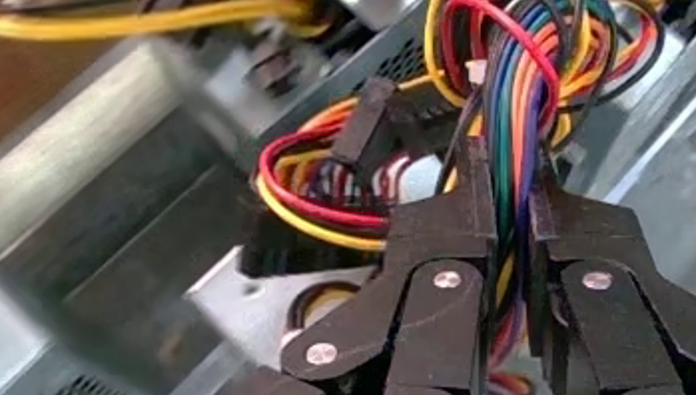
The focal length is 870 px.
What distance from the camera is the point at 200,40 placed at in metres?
0.277

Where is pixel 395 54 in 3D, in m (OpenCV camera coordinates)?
(0.016, -0.046, 0.277)

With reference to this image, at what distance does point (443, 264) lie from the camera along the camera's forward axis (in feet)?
0.398

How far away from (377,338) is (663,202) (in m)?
0.350

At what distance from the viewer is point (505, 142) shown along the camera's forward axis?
14.7cm

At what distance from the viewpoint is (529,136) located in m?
0.147

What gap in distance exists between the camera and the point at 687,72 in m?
0.326

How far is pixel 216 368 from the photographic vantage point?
0.428m

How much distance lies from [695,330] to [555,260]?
0.077ft

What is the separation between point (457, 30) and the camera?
6.98 inches

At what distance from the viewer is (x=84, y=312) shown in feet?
1.408

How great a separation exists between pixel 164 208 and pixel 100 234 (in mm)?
38

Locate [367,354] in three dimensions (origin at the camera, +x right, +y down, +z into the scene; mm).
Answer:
(3, 18, 104)

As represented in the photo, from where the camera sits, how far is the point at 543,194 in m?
0.141

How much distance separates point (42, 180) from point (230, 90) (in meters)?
0.129

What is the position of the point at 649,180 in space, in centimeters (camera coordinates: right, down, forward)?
(15.1, -0.8, 42.3)
